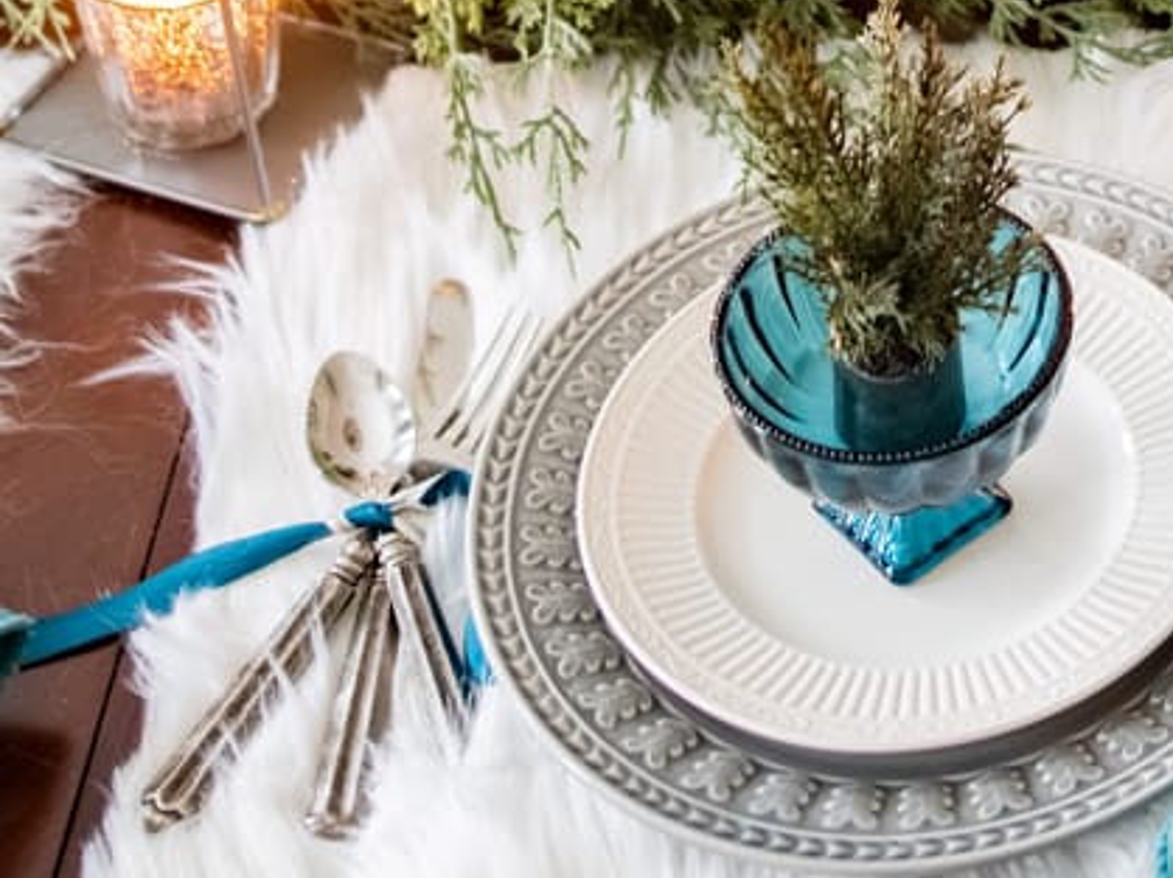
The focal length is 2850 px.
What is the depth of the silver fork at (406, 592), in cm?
87.0
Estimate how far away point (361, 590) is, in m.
0.860
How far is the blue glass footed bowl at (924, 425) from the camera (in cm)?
86.2
